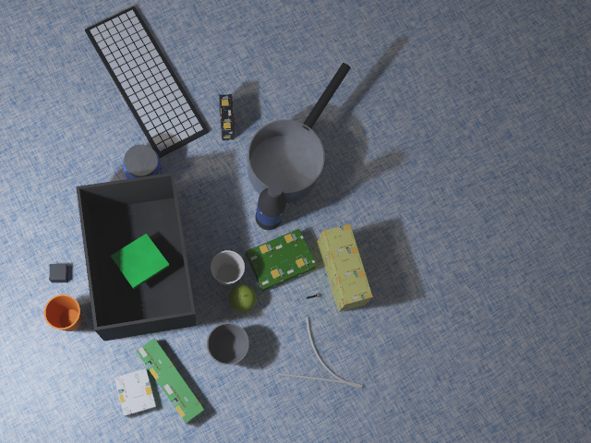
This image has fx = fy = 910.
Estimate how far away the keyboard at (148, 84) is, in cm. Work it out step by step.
Actual span ≈ 35.7 cm
Opposite edges: (110, 17), (183, 145)
Span in pixels = √((183 − 110)² + (145 − 17)²) = 147 px
Distance from the camera = focal length × actual span / span in pixels = 910 × 35.7 / 147 = 221.0 cm
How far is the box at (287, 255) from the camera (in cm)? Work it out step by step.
Actual span ≈ 13.3 cm
Opposite edges: (253, 271), (308, 247)
Span in pixels = √((308 − 253)² + (271 − 247)²) = 60 px
Distance from the camera = focal length × actual span / span in pixels = 910 × 13.3 / 60 = 201.7 cm
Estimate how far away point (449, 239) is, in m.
2.08
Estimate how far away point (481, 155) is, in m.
2.14
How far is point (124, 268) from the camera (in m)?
1.93
